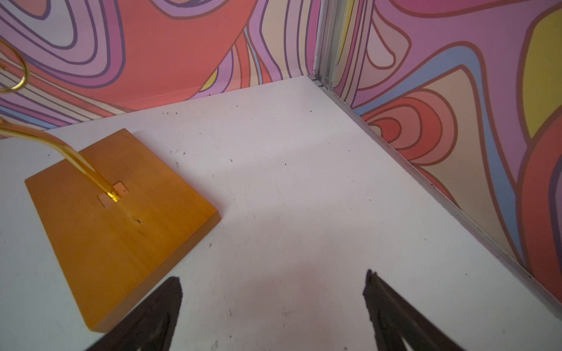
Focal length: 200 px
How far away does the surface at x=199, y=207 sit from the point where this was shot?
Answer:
20 centimetres
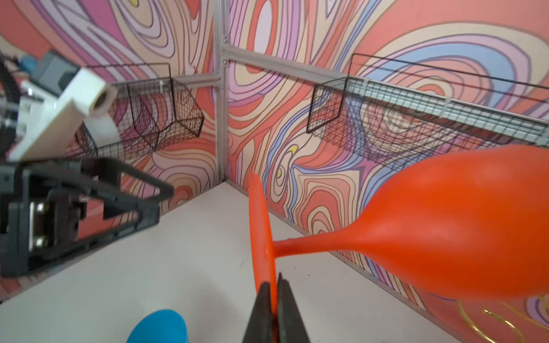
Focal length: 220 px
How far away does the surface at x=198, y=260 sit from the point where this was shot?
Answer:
60 centimetres
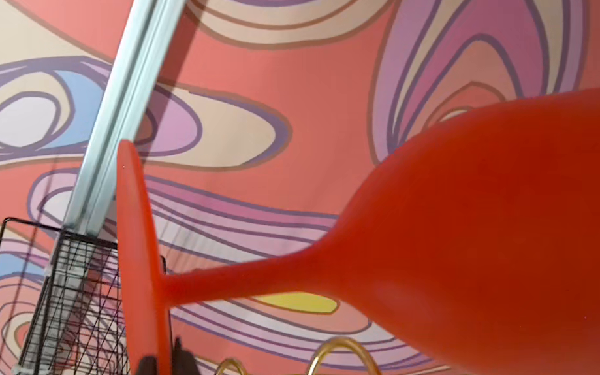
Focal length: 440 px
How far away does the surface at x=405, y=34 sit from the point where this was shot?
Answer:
34 centimetres
